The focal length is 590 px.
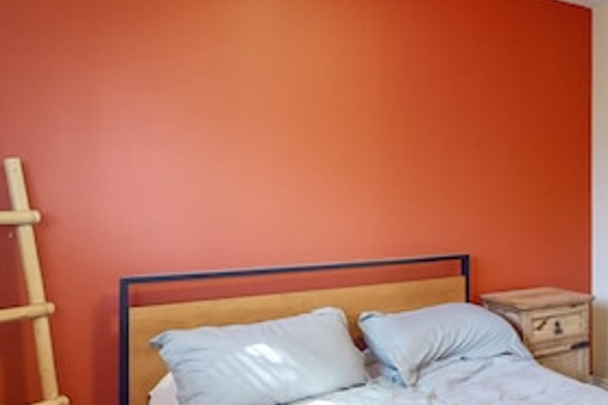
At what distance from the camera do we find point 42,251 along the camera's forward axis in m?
2.29

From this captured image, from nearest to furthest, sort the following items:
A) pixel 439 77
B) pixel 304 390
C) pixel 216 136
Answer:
pixel 304 390, pixel 216 136, pixel 439 77

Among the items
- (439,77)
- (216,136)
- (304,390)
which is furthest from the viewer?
(439,77)

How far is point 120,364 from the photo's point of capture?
2.34 metres

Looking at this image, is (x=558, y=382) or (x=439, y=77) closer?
(x=558, y=382)

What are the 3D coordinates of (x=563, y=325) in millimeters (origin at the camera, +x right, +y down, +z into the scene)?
(1343, 634, 2839)

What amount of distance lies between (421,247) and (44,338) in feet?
5.52

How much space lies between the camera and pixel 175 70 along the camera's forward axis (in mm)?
2442

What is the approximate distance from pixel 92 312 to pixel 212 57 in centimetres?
109

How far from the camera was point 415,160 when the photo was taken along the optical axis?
2.93 metres

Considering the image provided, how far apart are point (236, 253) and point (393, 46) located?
1259 millimetres

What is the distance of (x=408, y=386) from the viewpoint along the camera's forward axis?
7.35 feet

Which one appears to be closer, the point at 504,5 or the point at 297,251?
the point at 297,251

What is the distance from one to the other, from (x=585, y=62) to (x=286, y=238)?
2.21 m

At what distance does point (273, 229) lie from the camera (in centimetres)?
262

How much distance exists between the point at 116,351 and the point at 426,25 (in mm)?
2061

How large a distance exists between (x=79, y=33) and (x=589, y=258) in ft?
9.69

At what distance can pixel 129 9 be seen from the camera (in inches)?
93.6

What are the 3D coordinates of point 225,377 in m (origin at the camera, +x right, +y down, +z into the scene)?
(-0.24, 0.59, 2.06)

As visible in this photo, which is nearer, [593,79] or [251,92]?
[251,92]

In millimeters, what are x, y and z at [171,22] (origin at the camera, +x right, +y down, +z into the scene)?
(-499, -713, 2433)

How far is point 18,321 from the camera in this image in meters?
2.25

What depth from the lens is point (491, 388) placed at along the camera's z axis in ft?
7.00
